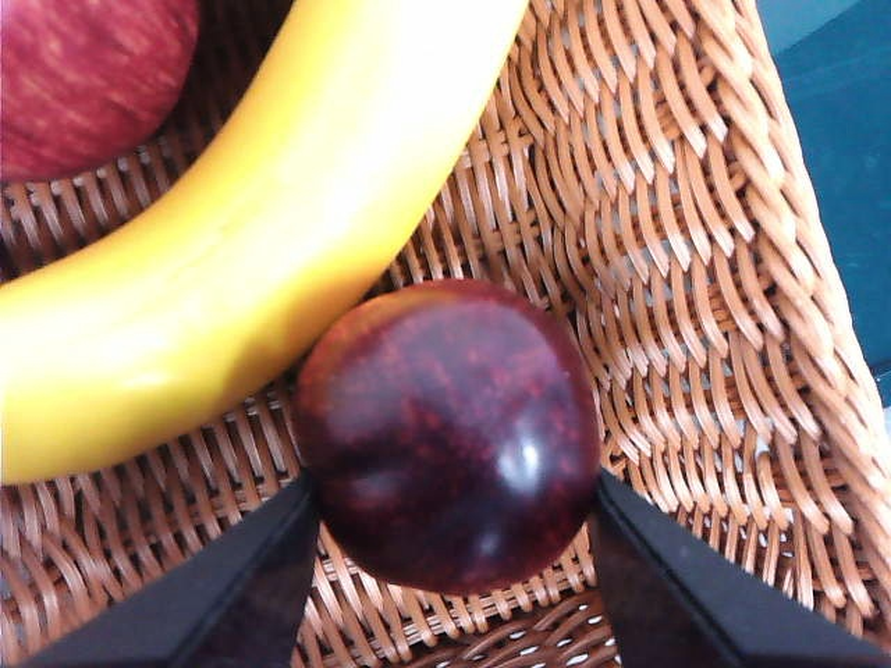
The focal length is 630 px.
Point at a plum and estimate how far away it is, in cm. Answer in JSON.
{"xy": [446, 433], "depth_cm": 10.0}
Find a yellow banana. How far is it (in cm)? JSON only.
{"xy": [252, 266], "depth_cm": 11.4}
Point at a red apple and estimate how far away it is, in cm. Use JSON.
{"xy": [84, 71], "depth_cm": 10.5}
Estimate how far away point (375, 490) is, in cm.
10.2
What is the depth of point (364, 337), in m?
0.109
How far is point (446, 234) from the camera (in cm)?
16.5
